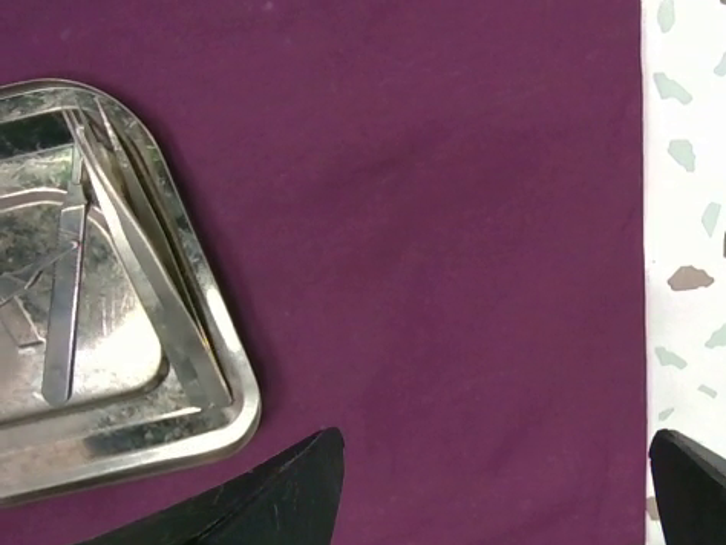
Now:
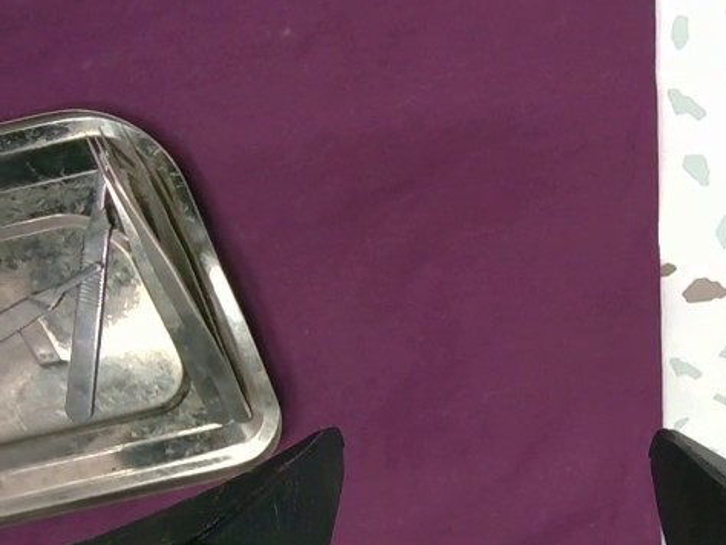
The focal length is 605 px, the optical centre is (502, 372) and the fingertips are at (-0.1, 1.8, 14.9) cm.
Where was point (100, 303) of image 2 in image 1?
[77, 282]
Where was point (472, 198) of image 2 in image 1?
[455, 179]
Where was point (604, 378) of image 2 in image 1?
[588, 367]
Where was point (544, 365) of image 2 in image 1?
[527, 352]
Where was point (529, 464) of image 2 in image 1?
[511, 454]
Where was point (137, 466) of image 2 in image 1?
[115, 451]
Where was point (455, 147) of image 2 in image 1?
[438, 127]
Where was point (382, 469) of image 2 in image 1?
[363, 456]
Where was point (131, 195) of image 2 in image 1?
[108, 170]
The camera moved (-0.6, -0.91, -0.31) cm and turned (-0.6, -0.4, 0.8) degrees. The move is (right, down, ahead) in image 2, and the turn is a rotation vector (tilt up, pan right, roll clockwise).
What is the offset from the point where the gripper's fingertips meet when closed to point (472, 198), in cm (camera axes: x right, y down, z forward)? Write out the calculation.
Match in image 1: (455, 179)
Lens distortion: small
Corrected for the turn = (455, 179) rotated by (0.6, 0.4, -0.8) degrees = (456, 173)
Shift in y = 173 - 198 = -25 px
Pixels from centre = 173 - 372 = -199 px
Depth = (focal length × move down - pixels from centre × move ahead) / shift = (605 × (-0.91) - (-199) × (-0.31)) / (-25) = (-550.55 - 61.69) / (-25) = -612.24 / (-25) = 24.5 cm
Right of the camera = (x - centre x) × depth / focal length = (472 - 502) × 24.5 / 605 = -1.2 cm
Down from the camera = (y - centre y) × depth / focal length = (198 - 372) × 24.5 / 605 = -7.0 cm
Offset = (right, down, depth) - fingertips = (-1.2, -7.0, 24.5) - (-0.1, 1.8, 14.9) = (-1.1, -8.8, 9.6) cm
Would closing now pinch that exact spot? no
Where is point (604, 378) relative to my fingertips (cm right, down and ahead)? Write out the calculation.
Match in image 1: (588, 367)
Lens distortion: small
Corrected for the turn = (588, 367) rotated by (0.6, 0.4, -0.8) degrees = (592, 359)
Shift in y = 359 - 378 = -19 px
Pixels from centre = 359 - 372 = -13 px
Depth = (focal length × move down - pixels from centre × move ahead) / shift = (605 × (-0.91) - (-13) × (-0.31)) / (-19) = (-550.55 - 4.03) / (-19) = -554.58 / (-19) = 29.2 cm
Right of the camera = (x - centre x) × depth / focal length = (604 - 502) × 29.2 / 605 = 4.9 cm
Down from the camera = (y - centre y) × depth / focal length = (378 - 372) × 29.2 / 605 = 0.3 cm
Offset = (right, down, depth) - fingertips = (4.9, 0.3, 29.2) - (-0.1, 1.8, 14.9) = (5.0, -1.5, 14.3) cm
Would closing now pinch that exact spot? no
